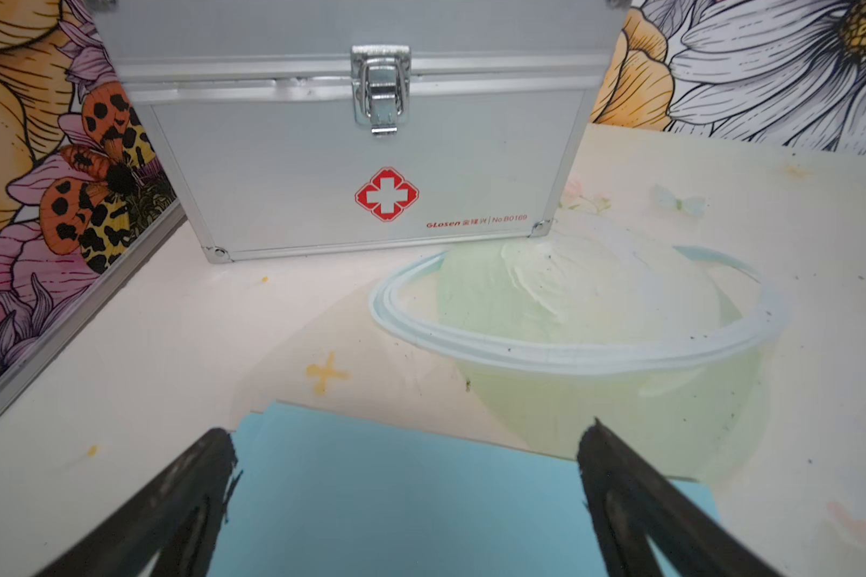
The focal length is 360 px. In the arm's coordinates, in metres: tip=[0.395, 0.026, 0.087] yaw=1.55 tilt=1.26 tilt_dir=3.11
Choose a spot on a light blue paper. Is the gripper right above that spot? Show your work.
Light blue paper: pixel (398, 492)
Going straight down, the gripper lands at: (408, 519)
Error right in the picture ≈ -0.004 m
Error up in the picture ≈ 0.010 m
Picture right, in the arm's axes = (cos(yaw), sin(yaw)) = (cos(1.55), sin(1.55)) = (0.021, 1.000)
Picture up, in the arm's axes = (-sin(yaw), cos(yaw)) = (-1.000, 0.021)
Move = error right × picture right + error up × picture up = -0.004 × (0.021, 1.000) + 0.010 × (-1.000, 0.021) = (-0.010, -0.004) m
Goal = tip + move = (0.395, 0.026) + (-0.010, -0.004) = (0.385, 0.022) m
Length of the move = √((-0.010)² + (-0.004)²) = 0.011 m
Lined up (within 0.02 m)? 0.011 < 0.02, so yes
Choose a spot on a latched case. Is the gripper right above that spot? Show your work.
Latched case: pixel (353, 168)
Going straight down, the gripper lands at: (408, 519)
Error right in the picture ≈ -0.033 m
Error up in the picture ≈ 0.144 m
Picture right, in the arm's axes = (cos(yaw), sin(yaw)) = (cos(1.55), sin(1.55)) = (0.021, 1.000)
Picture up, in the arm's axes = (-sin(yaw), cos(yaw)) = (-1.000, 0.021)
Move = error right × picture right + error up × picture up = -0.033 × (0.021, 1.000) + 0.144 × (-1.000, 0.021) = (-0.145, -0.030) m
Goal = tip + move = (0.395, 0.026) + (-0.145, -0.030) = (0.250, -0.004) m
Length of the move = √((-0.145)² + (-0.030)²) = 0.148 m
Lined up (within 0.02 m)? 0.148 ≥ 0.02, so no
